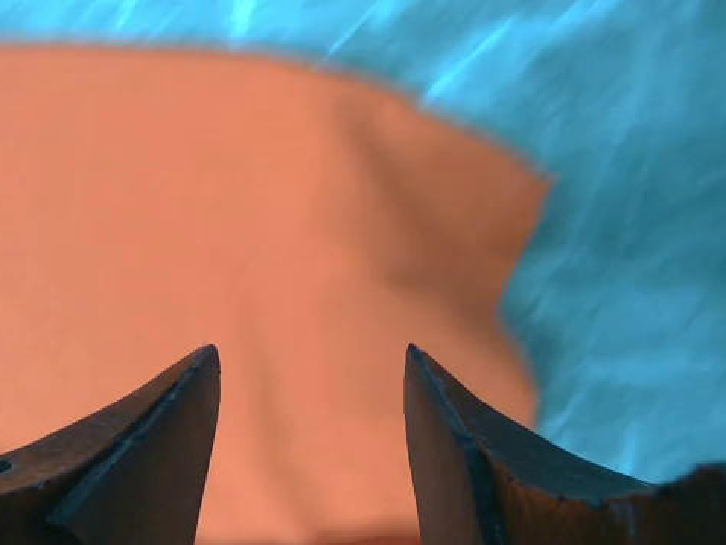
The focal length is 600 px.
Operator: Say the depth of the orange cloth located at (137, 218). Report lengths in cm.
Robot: I'd say 20.3 centimetres.
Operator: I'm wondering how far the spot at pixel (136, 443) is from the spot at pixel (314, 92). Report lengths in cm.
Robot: Somewhere around 12.7 centimetres.
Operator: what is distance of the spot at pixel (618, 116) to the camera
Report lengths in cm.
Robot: Looks like 17.3 centimetres.
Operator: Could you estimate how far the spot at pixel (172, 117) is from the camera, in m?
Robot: I'd estimate 0.191 metres.
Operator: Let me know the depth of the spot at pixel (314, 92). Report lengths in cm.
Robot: Around 18.2 centimetres.
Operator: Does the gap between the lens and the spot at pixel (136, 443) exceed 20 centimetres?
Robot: Nope.
